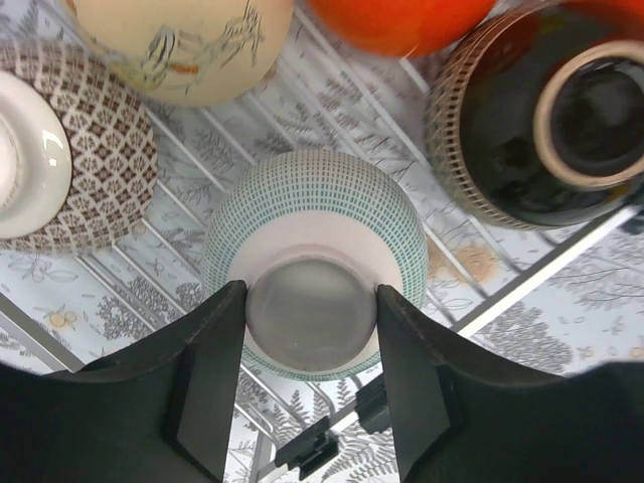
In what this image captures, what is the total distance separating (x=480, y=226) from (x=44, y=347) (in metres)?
0.264

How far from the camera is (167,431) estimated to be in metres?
0.073

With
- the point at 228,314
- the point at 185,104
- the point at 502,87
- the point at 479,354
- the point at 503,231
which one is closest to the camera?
the point at 479,354

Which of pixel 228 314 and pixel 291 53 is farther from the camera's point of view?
pixel 291 53

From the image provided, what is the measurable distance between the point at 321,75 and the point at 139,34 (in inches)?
4.68

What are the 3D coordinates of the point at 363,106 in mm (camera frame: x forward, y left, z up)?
(249, -31, 88)

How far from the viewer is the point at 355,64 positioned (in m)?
0.243

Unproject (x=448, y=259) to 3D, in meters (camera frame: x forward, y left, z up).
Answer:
(0.274, -0.093, -0.010)

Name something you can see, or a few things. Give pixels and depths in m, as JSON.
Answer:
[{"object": "dotted bowl", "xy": [301, 196], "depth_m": 0.149}, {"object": "rack", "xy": [549, 266], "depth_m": 0.203}]

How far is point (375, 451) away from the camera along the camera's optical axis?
1.043 ft

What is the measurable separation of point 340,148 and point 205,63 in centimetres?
10.7

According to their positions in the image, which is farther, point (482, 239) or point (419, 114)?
point (482, 239)

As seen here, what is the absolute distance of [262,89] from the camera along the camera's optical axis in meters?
0.247

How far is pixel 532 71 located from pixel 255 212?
122mm

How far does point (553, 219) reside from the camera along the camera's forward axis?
18.0cm

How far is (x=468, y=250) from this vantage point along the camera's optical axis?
0.272 m

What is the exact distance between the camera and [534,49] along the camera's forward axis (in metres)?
0.155

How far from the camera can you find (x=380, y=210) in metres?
0.155
